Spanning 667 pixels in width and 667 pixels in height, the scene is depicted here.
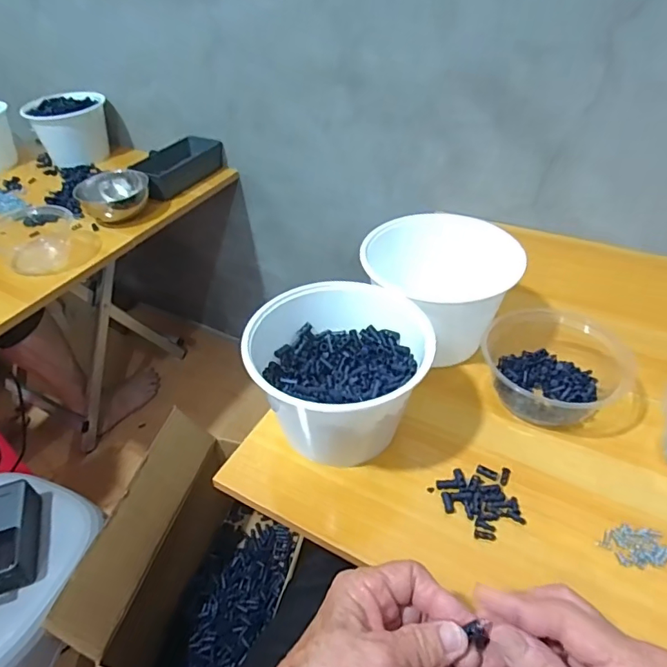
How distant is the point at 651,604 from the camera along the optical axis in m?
0.380

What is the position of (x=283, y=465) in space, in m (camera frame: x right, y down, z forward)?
(-0.050, 0.130, 0.482)

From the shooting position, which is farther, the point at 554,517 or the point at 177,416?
the point at 177,416

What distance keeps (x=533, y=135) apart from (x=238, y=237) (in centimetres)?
65.1

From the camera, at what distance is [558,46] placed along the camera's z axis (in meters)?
0.656

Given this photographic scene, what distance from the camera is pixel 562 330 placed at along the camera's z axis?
62.1 cm

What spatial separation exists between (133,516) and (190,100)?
771 mm

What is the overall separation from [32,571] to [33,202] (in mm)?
683

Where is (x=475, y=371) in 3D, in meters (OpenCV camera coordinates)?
(0.158, 0.043, 0.568)

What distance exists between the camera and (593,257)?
747 mm

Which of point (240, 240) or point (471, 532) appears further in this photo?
point (240, 240)

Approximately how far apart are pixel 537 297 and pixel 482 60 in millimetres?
333

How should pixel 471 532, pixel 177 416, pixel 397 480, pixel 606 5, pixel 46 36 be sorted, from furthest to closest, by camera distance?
pixel 46 36 → pixel 177 416 → pixel 606 5 → pixel 397 480 → pixel 471 532

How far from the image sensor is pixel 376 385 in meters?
0.471

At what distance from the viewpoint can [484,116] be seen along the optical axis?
0.754m

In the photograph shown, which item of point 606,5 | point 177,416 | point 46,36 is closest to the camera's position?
point 606,5

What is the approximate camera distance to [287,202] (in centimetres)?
102.6

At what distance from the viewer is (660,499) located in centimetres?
45.3

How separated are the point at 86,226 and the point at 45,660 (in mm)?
672

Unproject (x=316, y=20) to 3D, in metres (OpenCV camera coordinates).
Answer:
(-0.028, -0.466, 0.766)

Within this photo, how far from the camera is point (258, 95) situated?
34.63 inches

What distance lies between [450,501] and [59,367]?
0.899m
